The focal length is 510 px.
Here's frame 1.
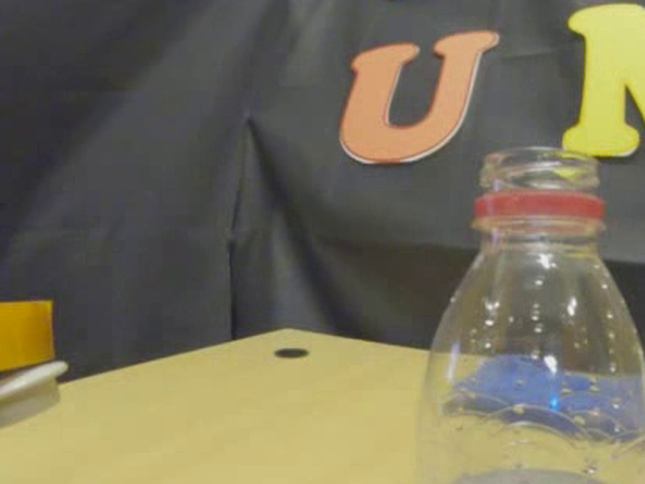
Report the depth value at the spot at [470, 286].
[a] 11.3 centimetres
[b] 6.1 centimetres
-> [a]
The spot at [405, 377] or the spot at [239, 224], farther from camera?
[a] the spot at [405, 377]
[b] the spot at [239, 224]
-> [b]
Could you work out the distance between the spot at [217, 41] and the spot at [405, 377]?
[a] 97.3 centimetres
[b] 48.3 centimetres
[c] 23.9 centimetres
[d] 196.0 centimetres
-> [a]
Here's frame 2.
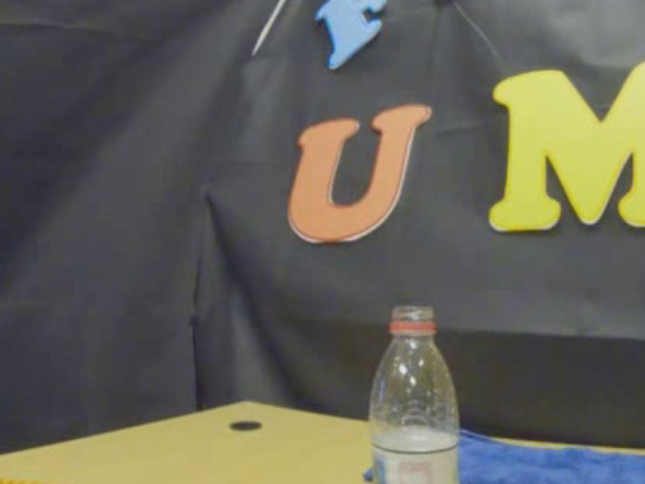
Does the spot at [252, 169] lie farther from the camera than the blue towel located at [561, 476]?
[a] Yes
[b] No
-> [a]
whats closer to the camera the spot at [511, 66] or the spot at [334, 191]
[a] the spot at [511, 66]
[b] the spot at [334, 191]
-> [a]
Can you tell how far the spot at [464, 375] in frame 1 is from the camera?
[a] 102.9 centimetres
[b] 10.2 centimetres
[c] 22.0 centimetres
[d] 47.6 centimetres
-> [b]
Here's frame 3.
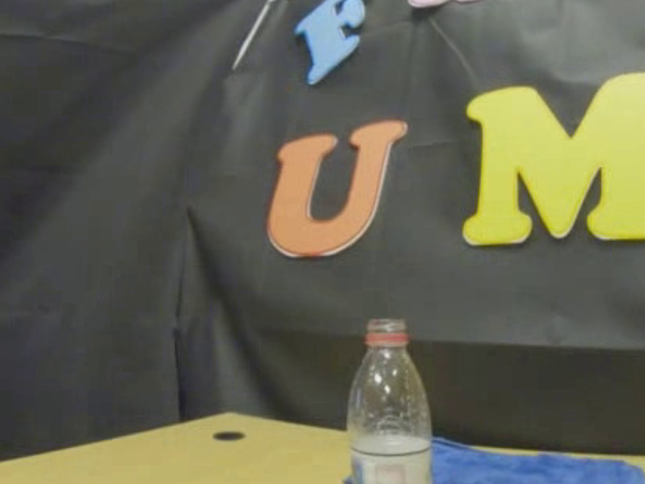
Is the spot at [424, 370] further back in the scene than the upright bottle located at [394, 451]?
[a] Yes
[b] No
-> [a]
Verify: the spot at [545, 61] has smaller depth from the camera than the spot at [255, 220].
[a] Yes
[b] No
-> [a]
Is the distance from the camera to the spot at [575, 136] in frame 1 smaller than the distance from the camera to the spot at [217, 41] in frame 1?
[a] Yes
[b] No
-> [a]
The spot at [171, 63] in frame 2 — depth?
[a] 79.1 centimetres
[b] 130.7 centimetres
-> [b]
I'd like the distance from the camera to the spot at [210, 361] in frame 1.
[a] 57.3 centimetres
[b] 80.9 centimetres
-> [b]
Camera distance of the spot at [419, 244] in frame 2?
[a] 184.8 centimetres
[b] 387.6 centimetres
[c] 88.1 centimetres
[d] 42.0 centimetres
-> [c]
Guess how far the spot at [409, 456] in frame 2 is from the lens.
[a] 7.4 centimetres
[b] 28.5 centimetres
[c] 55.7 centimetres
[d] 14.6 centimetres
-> [b]
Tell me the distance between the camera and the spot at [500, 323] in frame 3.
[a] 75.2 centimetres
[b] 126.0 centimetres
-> [a]
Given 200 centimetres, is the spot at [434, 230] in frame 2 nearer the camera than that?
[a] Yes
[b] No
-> [a]
